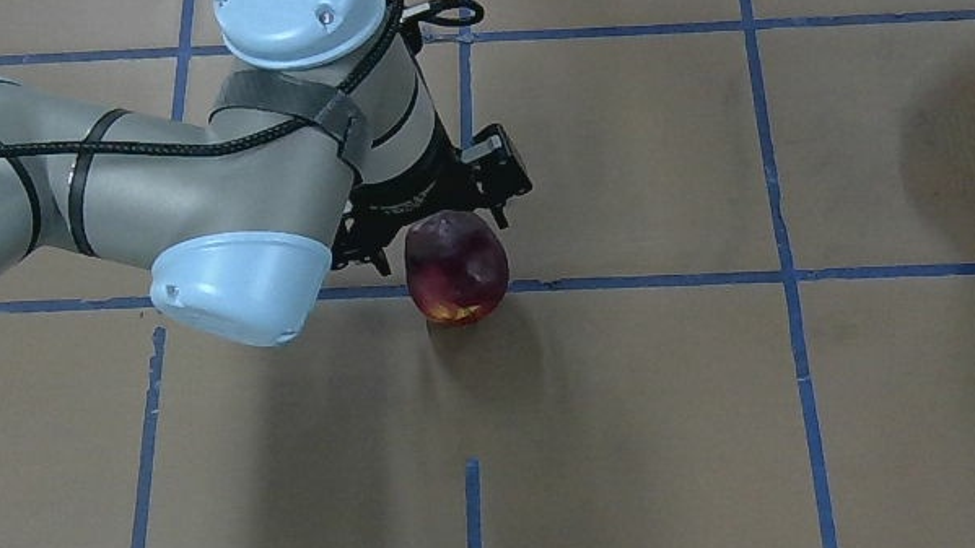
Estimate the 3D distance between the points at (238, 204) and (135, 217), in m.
0.052
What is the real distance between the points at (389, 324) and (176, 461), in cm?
18.8
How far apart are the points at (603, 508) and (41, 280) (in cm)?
47.6
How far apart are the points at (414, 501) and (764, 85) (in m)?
0.453
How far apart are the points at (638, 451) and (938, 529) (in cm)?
21.1
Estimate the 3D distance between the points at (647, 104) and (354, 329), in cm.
31.0
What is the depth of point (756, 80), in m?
0.949
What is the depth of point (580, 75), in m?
0.956
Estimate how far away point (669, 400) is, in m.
0.838
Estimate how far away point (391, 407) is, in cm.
84.4
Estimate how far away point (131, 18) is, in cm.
100.9
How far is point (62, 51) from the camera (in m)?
0.998
